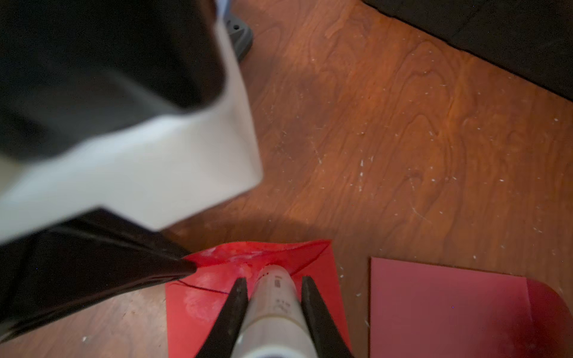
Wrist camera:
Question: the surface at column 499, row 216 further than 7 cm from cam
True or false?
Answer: true

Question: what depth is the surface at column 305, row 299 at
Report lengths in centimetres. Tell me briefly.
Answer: Roughly 7.4 cm from the viewpoint.

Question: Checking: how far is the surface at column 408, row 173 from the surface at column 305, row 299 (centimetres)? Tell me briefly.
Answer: approx 13.4 cm

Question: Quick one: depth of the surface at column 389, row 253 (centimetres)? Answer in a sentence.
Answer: The depth is 14.7 cm.

